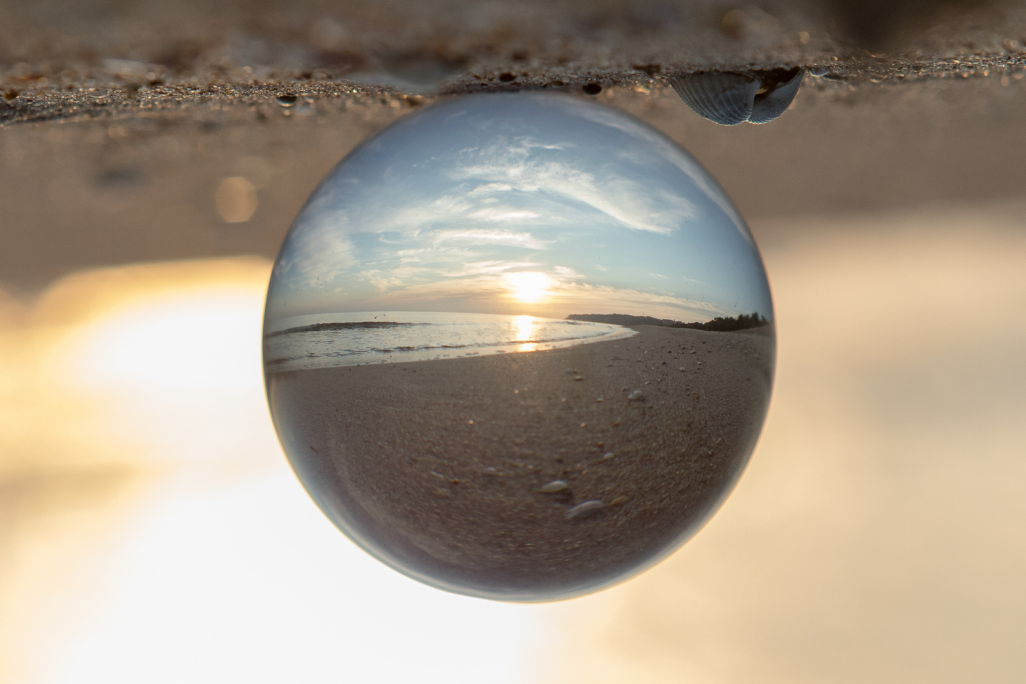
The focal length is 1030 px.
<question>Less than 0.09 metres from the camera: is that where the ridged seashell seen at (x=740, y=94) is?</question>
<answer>No</answer>
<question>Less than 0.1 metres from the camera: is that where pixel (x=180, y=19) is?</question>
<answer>No</answer>
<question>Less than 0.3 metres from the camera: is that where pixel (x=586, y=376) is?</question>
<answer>Yes</answer>
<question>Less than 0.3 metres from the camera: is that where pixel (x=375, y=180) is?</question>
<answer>Yes</answer>
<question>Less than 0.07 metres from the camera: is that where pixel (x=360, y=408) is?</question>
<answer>No</answer>
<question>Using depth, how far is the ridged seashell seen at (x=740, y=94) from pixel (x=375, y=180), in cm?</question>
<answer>6.2 centimetres</answer>
